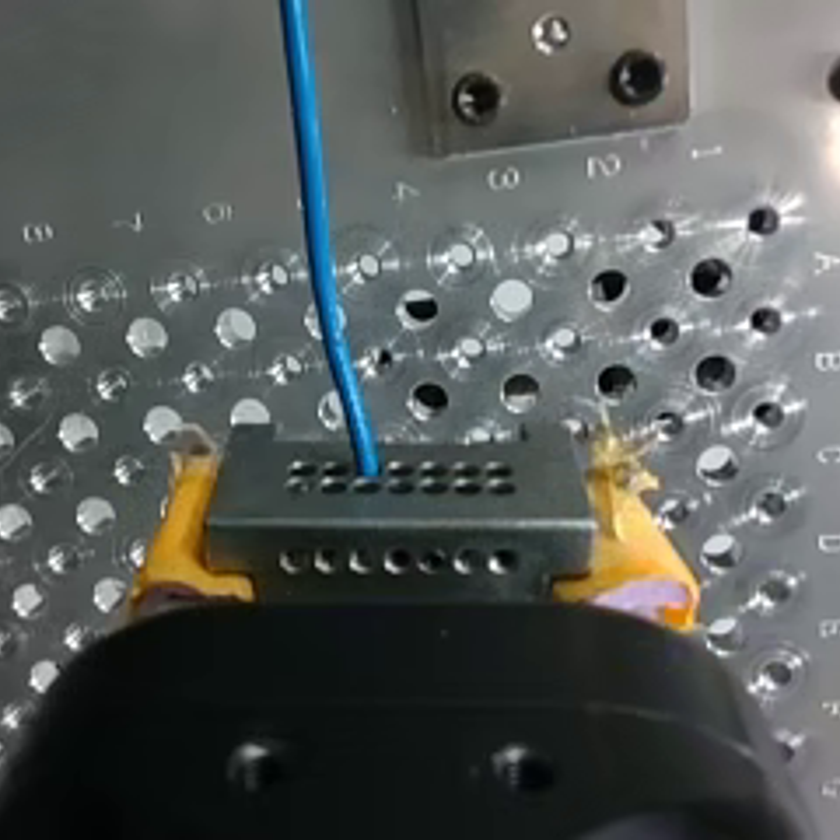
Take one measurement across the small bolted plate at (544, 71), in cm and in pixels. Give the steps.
Physical size: about 5.1 cm
Opposite edges: (425, 78), (687, 78)
Size in the image = 687 - 425 = 262 px
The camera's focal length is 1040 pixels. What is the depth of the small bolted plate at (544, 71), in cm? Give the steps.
Distance from the camera = focal length * physical size / size in the image = 1040 * 5.1 / 262 = 20.2 cm
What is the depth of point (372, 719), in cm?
7.7
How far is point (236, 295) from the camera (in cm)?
22.8
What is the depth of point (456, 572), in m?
0.116
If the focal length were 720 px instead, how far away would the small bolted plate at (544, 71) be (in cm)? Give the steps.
Distance from the camera = focal length * physical size / size in the image = 720 * 5.1 / 262 = 14.0 cm
